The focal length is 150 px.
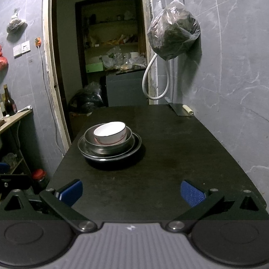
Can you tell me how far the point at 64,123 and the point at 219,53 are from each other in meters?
1.22

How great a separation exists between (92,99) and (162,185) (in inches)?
77.50

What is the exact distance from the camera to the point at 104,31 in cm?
215.1

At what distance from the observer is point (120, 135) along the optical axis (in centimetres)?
36.8

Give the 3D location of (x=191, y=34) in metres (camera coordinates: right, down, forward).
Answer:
(0.216, -0.383, 0.465)

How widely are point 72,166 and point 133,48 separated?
249.1cm

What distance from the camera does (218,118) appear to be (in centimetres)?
44.8

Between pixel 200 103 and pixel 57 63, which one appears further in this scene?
pixel 57 63

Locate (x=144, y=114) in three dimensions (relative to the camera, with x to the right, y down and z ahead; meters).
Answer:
(0.047, -0.093, 0.708)

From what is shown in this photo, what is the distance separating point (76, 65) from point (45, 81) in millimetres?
1235

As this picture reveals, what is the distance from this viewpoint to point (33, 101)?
1.08 metres

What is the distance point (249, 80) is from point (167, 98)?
616 millimetres

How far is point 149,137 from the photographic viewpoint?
1.616ft

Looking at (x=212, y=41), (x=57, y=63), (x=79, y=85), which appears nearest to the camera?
(x=212, y=41)

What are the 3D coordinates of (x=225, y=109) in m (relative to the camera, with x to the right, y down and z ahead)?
(0.272, -0.077, 0.399)

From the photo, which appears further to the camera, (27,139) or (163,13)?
(27,139)

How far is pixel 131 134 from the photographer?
1.303 feet

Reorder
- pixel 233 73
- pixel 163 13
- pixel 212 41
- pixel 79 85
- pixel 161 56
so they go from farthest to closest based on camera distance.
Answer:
1. pixel 79 85
2. pixel 161 56
3. pixel 163 13
4. pixel 212 41
5. pixel 233 73

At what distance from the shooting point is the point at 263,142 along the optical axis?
0.24 meters

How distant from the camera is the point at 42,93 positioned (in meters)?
1.06

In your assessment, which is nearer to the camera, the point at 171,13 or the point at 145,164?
the point at 145,164

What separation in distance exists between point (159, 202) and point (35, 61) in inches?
50.94

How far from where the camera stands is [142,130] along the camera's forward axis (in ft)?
1.80
